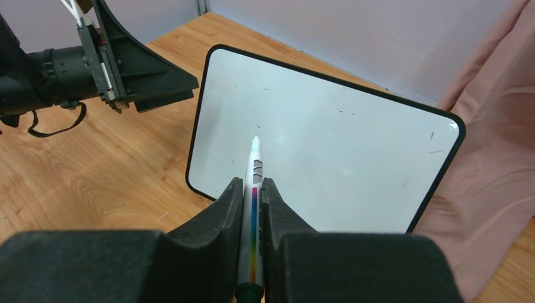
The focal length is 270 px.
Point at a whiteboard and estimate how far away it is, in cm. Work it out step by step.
Pixel: (361, 145)
Endpoints: (196, 115), (435, 186)
Size in pixels = sqrt((435 - 196)**2 + (186 - 115)**2) = 249 px
Actual size ~ 29.6 cm
Distance from the camera = focal length * actual size / size in pixels = 270 * 29.6 / 249 = 32.1 cm
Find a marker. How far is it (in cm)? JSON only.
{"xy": [250, 283], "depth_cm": 8.5}
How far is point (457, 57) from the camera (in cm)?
49.3
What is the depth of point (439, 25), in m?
0.480
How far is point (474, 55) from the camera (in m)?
0.274
